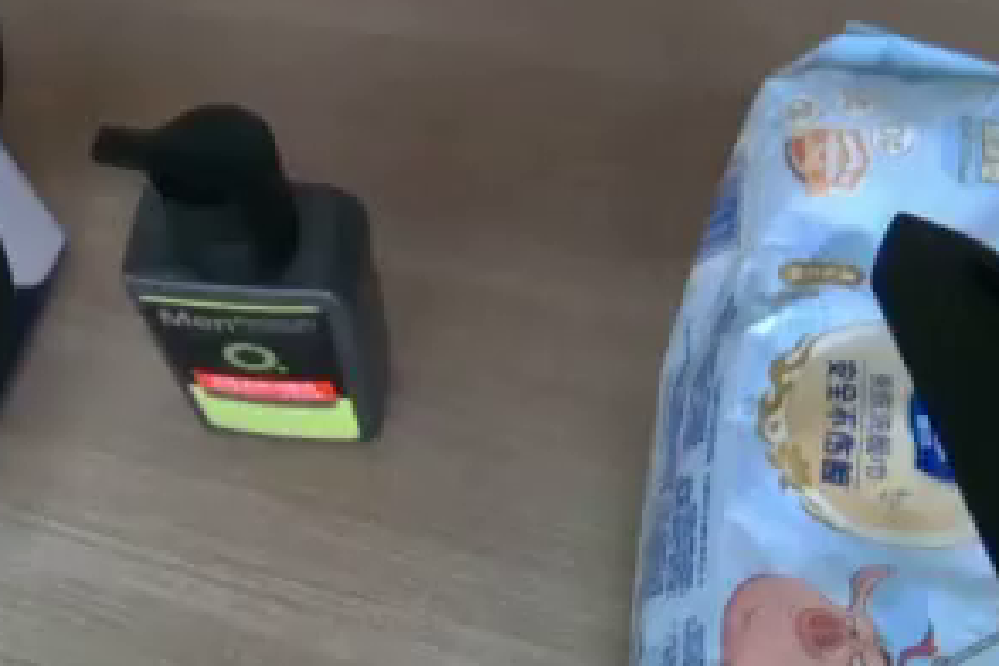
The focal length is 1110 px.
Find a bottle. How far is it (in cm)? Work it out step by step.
Pixel: (246, 263)
Opposite edges: (142, 307), (369, 250)
Apparent size = √((369 − 142)² + (307 − 250)²) = 234 px
Real size ≈ 6.6 cm
Distance from the camera = focal length × real size / apparent size = 1110 × 6.6 / 234 = 31.3 cm
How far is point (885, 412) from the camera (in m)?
0.29
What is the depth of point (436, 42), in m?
0.48
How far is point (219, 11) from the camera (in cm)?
50.6
